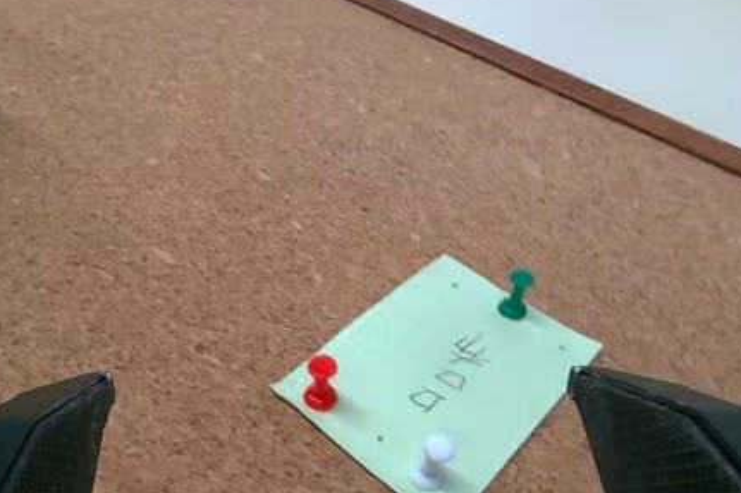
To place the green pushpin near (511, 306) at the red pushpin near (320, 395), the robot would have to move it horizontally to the left in the image.
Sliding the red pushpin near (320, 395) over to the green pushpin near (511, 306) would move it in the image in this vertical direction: up.
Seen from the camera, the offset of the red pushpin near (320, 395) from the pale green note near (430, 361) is 28 millimeters to the left, 7 millimeters down and 12 millimeters back.
